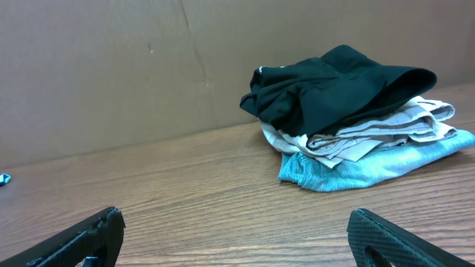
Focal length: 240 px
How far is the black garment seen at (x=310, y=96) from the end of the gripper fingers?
Looks like 27.2 cm.

